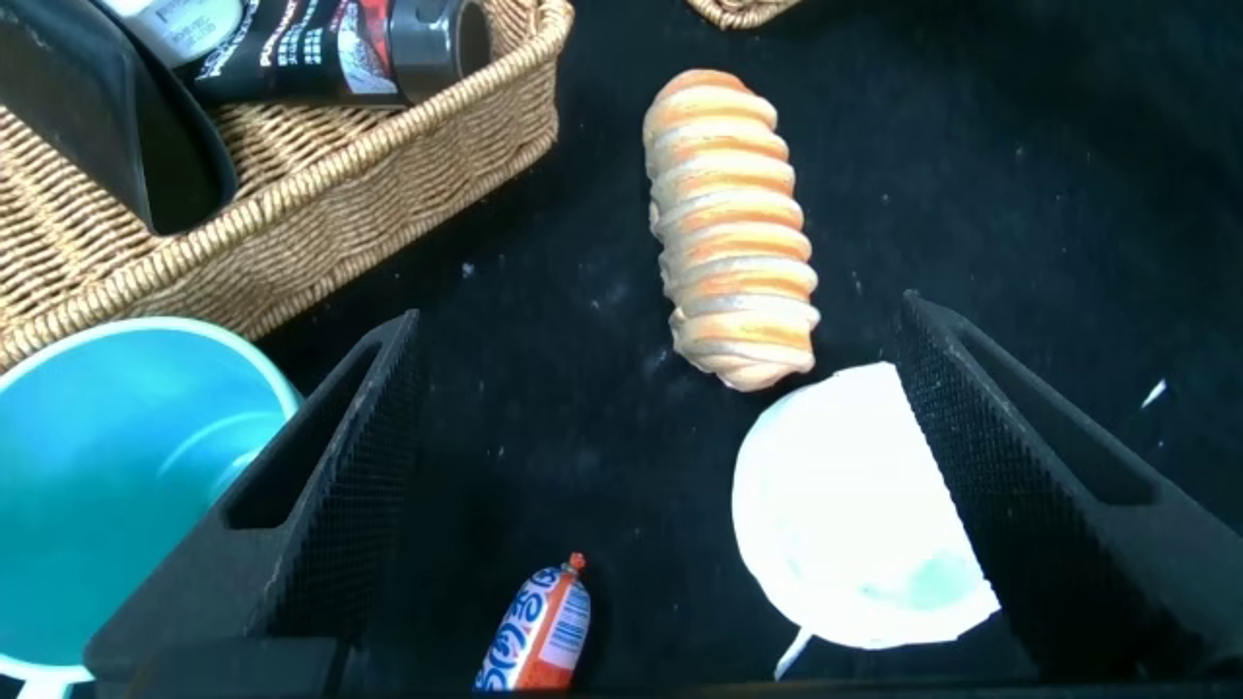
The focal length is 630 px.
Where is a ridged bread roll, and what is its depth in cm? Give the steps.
Pixel: (727, 214)
Opposite edges: (662, 241), (801, 214)
Size in the image = sqrt((801 - 662)**2 + (241 - 214)**2) = 142 px
Physical size ~ 5.8 cm
Depth = focal length * physical size / size in the image = 630 * 5.8 / 142 = 25.7 cm
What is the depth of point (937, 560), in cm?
23.9
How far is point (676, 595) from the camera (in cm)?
23.3
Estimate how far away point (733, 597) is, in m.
0.235
